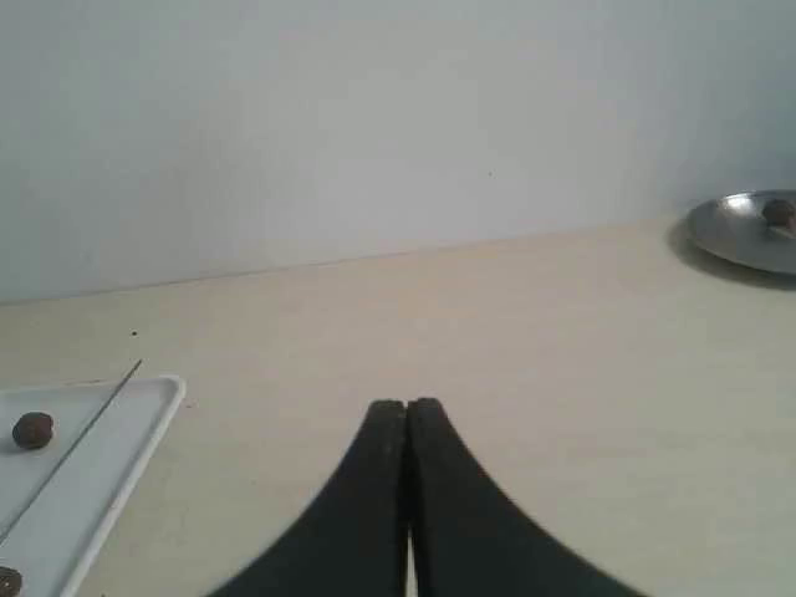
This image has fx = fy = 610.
- Express the location of the date relative to the camera as a 3D vector in mm, with the axes being x right, y down, z forward.
= (-264, 113, 449)
